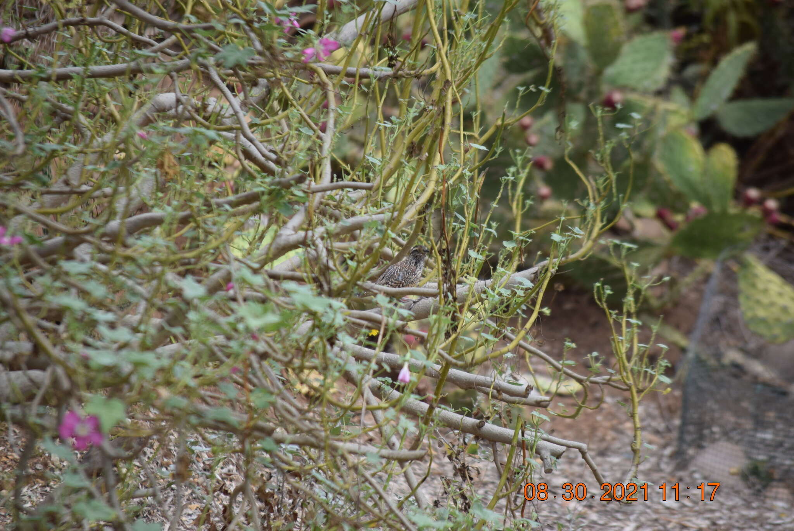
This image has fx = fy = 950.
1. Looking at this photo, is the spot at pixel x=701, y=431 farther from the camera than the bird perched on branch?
Yes
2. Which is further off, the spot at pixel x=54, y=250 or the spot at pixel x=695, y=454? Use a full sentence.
Comparing the spot at pixel x=54, y=250 with the spot at pixel x=695, y=454, the object at greater depth is the spot at pixel x=695, y=454.
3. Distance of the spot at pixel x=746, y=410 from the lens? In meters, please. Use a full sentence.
The photo places the spot at pixel x=746, y=410 at a depth of 2.56 m.
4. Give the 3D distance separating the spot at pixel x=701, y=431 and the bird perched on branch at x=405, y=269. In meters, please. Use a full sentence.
A straight line from the spot at pixel x=701, y=431 to the bird perched on branch at x=405, y=269 would be 1.21 m long.
